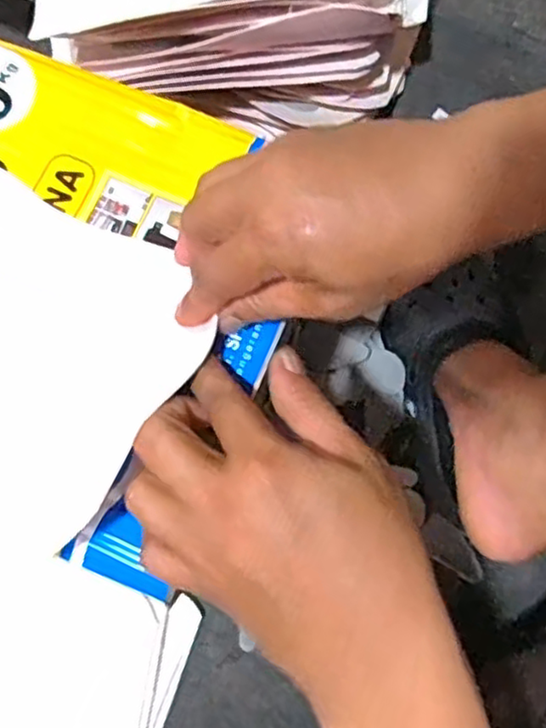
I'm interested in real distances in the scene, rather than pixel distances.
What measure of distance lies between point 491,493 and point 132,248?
0.284 metres

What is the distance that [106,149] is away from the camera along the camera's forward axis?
35.4 centimetres

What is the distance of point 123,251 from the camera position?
1.142 feet

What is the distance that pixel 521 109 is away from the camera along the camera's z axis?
253mm

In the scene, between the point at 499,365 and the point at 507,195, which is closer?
the point at 507,195

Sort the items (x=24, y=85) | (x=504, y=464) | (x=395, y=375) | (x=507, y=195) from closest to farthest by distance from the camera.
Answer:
(x=507, y=195)
(x=24, y=85)
(x=504, y=464)
(x=395, y=375)

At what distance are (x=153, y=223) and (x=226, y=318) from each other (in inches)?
3.08

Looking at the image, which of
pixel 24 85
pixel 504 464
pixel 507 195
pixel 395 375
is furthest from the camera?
pixel 395 375

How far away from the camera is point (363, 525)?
253mm

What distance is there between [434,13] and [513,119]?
45.6 cm

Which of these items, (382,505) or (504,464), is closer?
(382,505)

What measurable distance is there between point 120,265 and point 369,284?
0.496 ft

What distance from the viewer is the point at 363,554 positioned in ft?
0.815

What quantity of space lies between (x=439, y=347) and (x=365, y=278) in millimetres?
248

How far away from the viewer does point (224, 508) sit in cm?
25.6

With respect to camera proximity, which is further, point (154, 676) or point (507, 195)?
point (154, 676)

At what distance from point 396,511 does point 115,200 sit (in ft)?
0.700

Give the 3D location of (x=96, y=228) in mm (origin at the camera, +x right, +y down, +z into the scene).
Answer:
(-92, -71, 346)

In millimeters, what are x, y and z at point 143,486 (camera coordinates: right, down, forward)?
(-52, 48, 276)

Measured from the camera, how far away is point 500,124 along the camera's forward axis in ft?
0.827

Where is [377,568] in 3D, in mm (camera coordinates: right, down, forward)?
(37, 72, 248)

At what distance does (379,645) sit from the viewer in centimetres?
23.9

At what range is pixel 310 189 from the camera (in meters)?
0.248
